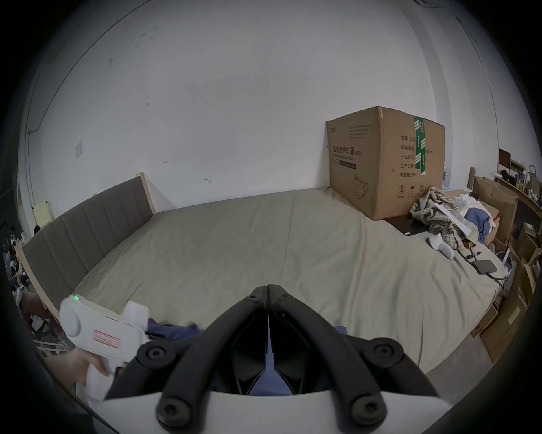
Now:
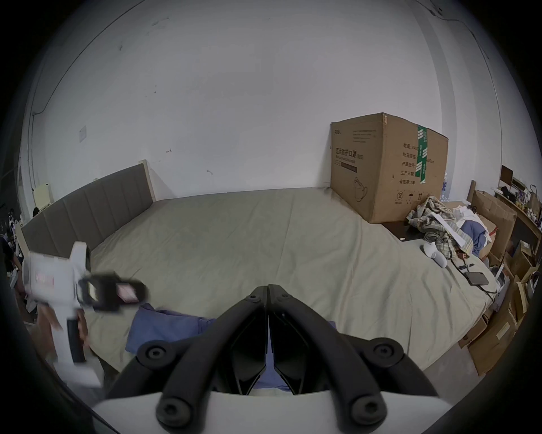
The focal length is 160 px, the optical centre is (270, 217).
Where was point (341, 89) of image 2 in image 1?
[333, 87]
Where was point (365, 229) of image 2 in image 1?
[369, 227]
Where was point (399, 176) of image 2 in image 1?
[399, 169]
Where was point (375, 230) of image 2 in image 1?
[379, 226]
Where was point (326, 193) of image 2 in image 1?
[327, 193]
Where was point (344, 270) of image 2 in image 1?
[350, 271]
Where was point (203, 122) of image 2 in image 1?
[197, 130]
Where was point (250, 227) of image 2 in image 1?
[251, 234]
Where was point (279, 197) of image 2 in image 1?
[279, 200]
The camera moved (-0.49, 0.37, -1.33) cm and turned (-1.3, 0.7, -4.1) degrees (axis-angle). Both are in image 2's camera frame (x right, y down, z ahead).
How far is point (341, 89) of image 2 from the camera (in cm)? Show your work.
Match in image 1: (333, 87)
Lens distortion: too large to triangulate
Depth by eye ≈ 84.1 cm
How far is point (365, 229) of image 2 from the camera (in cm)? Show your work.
Match in image 1: (369, 227)
Lens distortion: too large to triangulate
Depth by eye ≈ 60.4 cm
